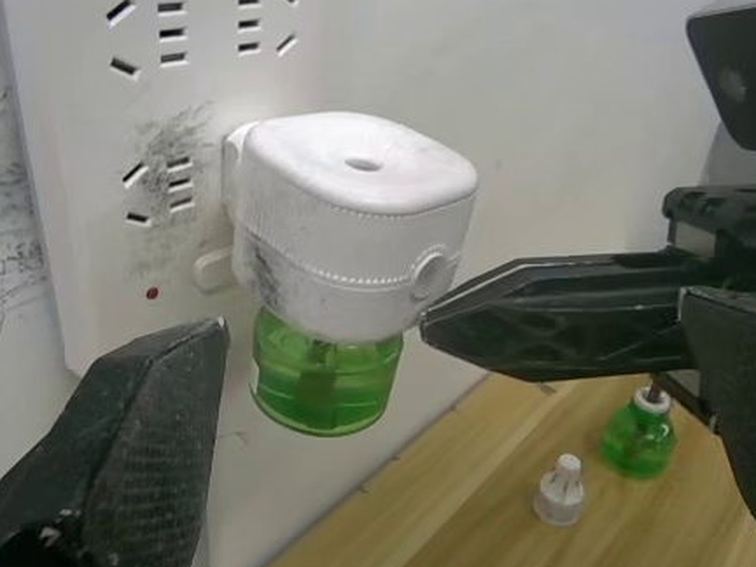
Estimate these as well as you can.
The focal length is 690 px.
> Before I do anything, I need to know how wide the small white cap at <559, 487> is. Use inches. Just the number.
1.1
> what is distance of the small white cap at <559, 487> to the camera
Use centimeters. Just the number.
40.9
